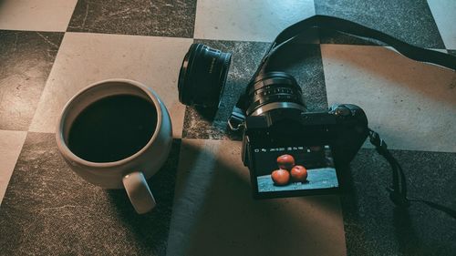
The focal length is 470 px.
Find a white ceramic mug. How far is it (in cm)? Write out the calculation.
Location: (126, 166)
Endpoints: (89, 86), (151, 208)
Size in the image = sqrt((151 - 89)^2 + (208 - 86)^2) = 137 px
Physical size ≈ 11.8 cm
Distance from the camera = focal length * physical size / size in the image = 470 * 11.8 / 137 = 40.5 cm
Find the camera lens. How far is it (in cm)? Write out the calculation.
Location: (202, 76)
Endpoints: (195, 105), (210, 47)
Size in the image = sqrt((210 - 195)^2 + (105 - 47)^2) = 60 px
Physical size ≈ 6.1 cm
Distance from the camera = focal length * physical size / size in the image = 470 * 6.1 / 60 = 47.8 cm
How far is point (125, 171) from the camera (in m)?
0.394
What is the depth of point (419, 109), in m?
0.541
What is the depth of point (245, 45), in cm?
58.7
